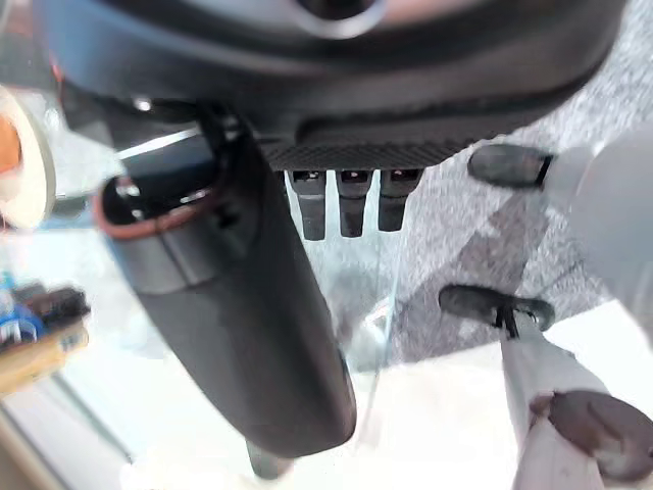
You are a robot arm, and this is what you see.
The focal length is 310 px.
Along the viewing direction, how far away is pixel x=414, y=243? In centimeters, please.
About 64.2 cm from the camera.
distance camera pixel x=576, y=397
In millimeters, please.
That's 272 mm.
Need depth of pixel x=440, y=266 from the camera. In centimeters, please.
Approximately 63.6 cm.
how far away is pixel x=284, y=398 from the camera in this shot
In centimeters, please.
Pixel x=284, y=398 sits about 8.2 cm away.
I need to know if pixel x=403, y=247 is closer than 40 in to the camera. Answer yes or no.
Yes.
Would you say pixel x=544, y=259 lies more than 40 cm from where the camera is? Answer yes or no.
Yes.
